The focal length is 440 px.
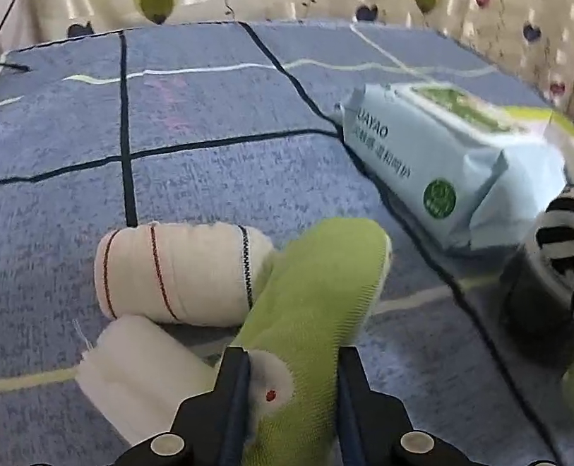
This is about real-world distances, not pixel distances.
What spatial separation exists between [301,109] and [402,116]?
12.0 centimetres

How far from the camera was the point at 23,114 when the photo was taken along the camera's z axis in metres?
0.327

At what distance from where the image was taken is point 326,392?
4.27 inches

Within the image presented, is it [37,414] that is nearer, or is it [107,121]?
[37,414]

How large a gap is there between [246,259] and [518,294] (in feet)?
0.478

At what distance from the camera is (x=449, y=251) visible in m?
0.252

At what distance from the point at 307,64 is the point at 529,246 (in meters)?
0.338

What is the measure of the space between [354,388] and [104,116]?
0.317m

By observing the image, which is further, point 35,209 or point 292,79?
point 292,79

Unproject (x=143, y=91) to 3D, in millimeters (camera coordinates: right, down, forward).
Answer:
(-131, -131, 370)

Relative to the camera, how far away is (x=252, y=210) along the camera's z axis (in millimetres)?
267

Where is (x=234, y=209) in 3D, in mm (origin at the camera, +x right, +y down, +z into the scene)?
(-32, -15, 265)

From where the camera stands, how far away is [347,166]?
0.307 meters

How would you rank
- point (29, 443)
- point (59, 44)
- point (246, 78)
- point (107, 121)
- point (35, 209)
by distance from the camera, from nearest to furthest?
point (29, 443), point (35, 209), point (107, 121), point (246, 78), point (59, 44)

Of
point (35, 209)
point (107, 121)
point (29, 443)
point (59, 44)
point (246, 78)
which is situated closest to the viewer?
point (29, 443)

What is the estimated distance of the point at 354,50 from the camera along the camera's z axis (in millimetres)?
516

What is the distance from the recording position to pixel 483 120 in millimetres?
245

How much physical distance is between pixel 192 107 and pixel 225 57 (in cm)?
12.8

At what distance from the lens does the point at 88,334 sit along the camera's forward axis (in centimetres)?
18.7

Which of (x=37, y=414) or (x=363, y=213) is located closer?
(x=37, y=414)

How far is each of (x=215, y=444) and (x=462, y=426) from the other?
142 millimetres

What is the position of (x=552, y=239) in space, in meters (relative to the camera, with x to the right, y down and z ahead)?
(0.085, 0.001, 0.120)

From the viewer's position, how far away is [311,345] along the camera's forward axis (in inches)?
4.55
